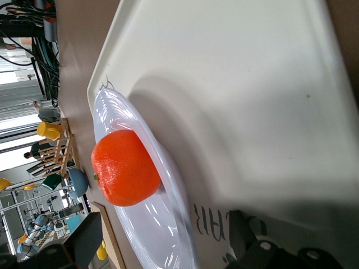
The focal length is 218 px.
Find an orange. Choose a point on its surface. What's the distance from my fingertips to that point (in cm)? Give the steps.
Where the fingertips would meet: pixel (166, 214), depth ≈ 16.4 cm
Orange: pixel (124, 168), depth ≈ 18.5 cm
Forward = object depth − fingertip depth = 18.5 − 16.4 = 2.1 cm
Right of the fingertips ≈ -3.7 cm
Down from the fingertips ≈ -3.2 cm
Straight-line distance = √(forward² + right² + down²) = √(2.1² + (-3.7)² + (-3.2)²) = 5.3 cm
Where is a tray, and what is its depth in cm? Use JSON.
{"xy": [236, 84], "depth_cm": 11.5}
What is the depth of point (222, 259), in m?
0.174
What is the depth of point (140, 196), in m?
0.198
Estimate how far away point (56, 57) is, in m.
0.700
